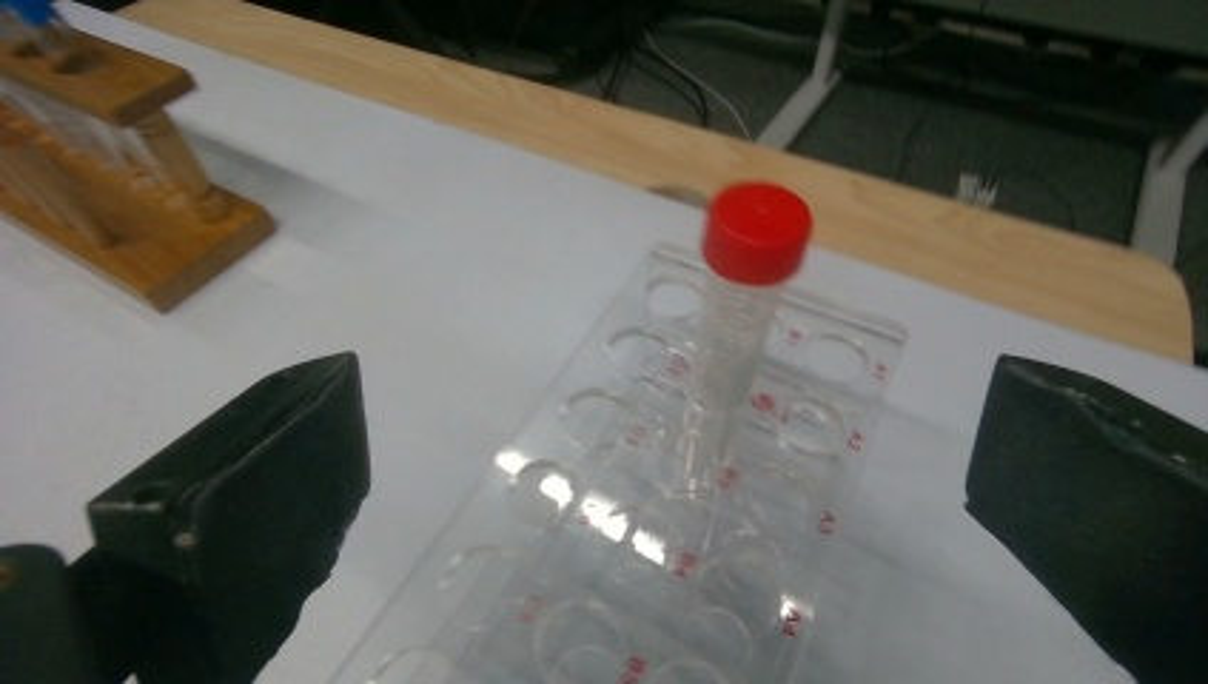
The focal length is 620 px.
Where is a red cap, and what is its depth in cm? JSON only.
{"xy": [762, 220], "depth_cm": 11.9}
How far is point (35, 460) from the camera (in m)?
0.235
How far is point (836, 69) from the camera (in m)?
1.562
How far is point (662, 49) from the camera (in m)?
1.719
